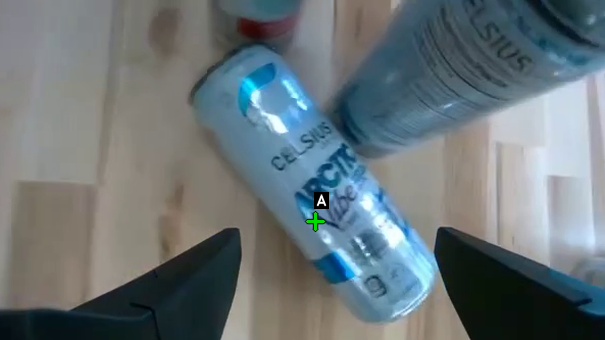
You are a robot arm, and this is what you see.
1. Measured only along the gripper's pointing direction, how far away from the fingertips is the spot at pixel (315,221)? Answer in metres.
Looks like 0.050 m.
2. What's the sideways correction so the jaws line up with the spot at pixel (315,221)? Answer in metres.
Around 0.009 m to the left.
